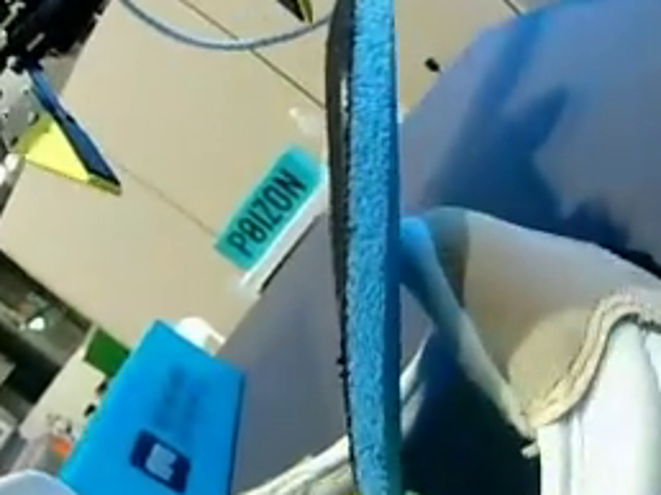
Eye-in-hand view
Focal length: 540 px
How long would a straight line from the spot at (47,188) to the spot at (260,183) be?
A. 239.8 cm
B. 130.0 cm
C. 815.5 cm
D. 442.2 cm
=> B
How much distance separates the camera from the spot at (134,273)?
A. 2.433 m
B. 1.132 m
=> A
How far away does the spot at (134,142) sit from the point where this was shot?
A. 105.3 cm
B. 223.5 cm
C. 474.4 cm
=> B
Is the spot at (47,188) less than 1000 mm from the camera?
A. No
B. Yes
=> A
